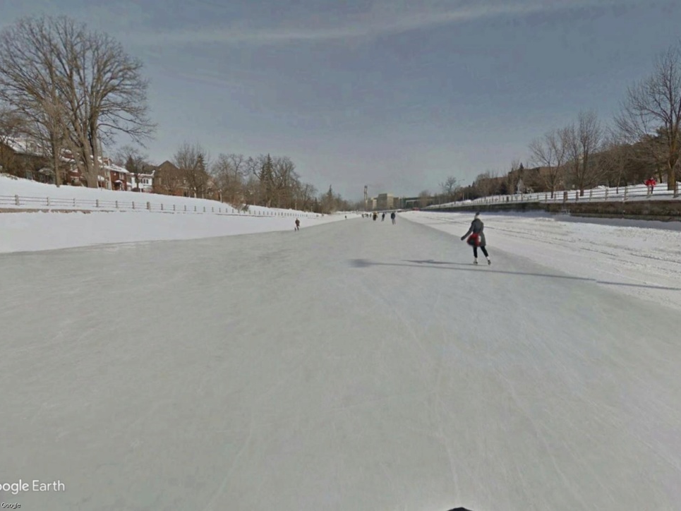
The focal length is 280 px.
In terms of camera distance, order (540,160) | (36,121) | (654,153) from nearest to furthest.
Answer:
(654,153) < (36,121) < (540,160)

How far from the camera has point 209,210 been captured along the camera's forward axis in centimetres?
4385

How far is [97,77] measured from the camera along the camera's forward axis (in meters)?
32.4

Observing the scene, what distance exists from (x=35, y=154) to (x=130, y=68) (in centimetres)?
2317

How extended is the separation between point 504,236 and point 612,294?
41.1 feet

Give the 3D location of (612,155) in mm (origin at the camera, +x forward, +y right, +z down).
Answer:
(35761, 34347, -12686)

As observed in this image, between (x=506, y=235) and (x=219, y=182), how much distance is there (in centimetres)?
6639

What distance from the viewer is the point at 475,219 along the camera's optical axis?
8171 millimetres

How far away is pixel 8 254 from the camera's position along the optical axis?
11104 millimetres

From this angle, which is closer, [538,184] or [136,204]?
[136,204]

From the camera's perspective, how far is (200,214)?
3139cm

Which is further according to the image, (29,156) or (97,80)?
(29,156)

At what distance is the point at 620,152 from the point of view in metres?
33.9

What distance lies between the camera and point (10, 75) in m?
27.7

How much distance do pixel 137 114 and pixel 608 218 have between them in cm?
4694

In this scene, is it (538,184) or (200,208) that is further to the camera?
(538,184)

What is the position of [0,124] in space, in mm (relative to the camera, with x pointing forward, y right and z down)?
(30589, -36747, -14156)

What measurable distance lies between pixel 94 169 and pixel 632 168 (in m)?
82.7

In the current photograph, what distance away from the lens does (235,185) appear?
67.1m

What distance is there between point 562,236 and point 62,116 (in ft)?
151

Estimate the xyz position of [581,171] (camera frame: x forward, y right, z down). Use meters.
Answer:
(38.76, 32.96, -11.62)

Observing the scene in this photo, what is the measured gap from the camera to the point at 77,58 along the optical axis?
31.7 metres

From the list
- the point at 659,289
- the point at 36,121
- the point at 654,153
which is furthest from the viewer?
the point at 36,121
